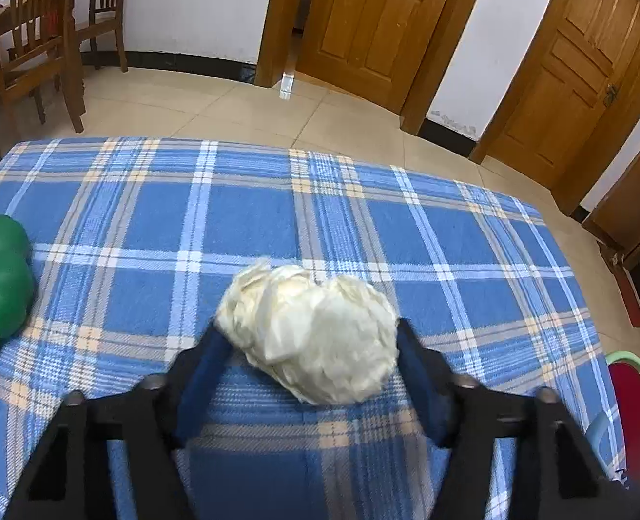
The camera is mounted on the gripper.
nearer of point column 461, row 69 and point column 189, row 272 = point column 189, row 272
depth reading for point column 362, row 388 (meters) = 0.094
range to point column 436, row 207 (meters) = 0.219
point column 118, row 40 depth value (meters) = 1.162
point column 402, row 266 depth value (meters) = 0.175
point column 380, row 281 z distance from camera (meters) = 0.165
